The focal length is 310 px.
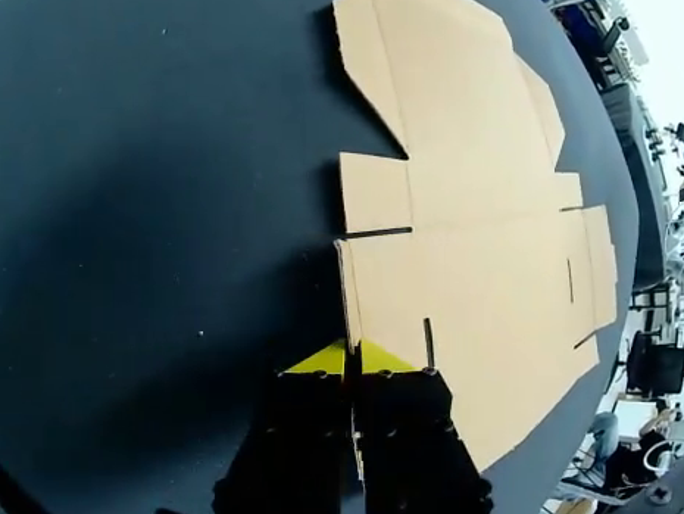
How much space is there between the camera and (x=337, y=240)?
0.133 meters

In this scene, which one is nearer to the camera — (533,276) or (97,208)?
(97,208)

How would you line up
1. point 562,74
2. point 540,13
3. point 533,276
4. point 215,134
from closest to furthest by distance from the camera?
point 215,134, point 533,276, point 562,74, point 540,13

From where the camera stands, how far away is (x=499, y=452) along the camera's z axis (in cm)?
17.5

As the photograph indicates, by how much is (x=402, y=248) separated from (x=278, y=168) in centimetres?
6.8

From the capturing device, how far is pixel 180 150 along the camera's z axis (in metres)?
0.111

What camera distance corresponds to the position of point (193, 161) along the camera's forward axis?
0.114 metres

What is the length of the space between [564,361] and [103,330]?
12.77 inches

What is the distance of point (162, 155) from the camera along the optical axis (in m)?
0.108

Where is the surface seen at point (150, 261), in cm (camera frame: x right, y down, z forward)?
(-7.4, 0.3, 10.5)

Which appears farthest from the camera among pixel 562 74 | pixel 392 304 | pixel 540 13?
pixel 540 13

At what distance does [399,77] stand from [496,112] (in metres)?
0.094

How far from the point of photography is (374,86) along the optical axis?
150 mm

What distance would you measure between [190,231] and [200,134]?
0.042 meters

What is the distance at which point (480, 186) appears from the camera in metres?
0.177

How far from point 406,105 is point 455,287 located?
105 millimetres

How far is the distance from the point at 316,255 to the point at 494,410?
0.156 m

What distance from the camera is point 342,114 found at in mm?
146

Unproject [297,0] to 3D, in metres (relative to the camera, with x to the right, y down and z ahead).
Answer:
(-0.029, -0.153, 0.139)

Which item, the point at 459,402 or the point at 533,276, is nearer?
the point at 459,402

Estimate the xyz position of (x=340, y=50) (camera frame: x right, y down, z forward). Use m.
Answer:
(-0.002, -0.115, 0.147)

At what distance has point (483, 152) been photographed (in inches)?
7.21

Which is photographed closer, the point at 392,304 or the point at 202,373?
the point at 202,373
